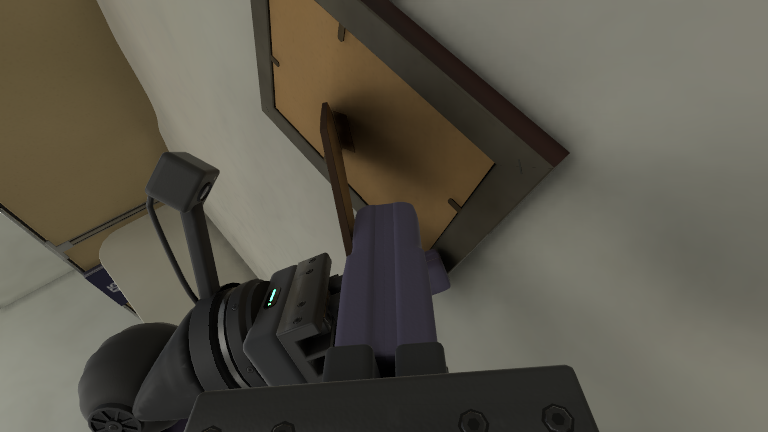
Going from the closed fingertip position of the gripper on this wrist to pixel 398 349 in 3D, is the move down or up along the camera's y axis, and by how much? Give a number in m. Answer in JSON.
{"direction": "down", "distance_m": 0.027}

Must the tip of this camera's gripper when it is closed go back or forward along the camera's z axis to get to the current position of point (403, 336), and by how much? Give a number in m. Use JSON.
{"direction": "back", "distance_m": 0.046}

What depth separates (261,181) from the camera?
1.440 feet

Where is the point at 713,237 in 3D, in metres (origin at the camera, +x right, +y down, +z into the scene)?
(0.102, 0.007, 0.116)

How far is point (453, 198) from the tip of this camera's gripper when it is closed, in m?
0.06

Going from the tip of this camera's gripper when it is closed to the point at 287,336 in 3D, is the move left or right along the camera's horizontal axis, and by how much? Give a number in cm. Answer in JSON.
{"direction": "left", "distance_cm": 4.7}

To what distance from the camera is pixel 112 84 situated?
709 mm

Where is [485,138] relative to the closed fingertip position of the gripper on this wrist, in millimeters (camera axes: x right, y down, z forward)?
(38, -32, 13)

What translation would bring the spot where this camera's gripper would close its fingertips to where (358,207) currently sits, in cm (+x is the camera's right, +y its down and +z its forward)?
(-1.9, -0.8, 12.7)

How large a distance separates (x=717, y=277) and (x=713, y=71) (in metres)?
0.07

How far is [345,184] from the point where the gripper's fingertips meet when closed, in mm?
44

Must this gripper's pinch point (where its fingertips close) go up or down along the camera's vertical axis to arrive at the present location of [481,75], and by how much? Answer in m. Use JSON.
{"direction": "up", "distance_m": 0.056}

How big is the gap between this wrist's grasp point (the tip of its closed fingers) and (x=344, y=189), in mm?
26

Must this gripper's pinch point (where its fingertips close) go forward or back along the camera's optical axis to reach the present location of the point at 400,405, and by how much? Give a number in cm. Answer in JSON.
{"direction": "back", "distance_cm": 6.7}

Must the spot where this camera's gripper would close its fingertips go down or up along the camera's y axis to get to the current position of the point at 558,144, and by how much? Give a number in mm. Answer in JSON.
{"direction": "up", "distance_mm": 28}

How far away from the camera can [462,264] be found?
8.86 inches

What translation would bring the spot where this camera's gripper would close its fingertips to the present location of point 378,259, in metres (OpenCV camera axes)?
(-0.003, 0.010, -0.025)

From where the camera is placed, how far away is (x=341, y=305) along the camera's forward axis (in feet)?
0.31

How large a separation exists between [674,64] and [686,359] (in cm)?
11.5

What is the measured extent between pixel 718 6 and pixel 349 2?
0.12 m
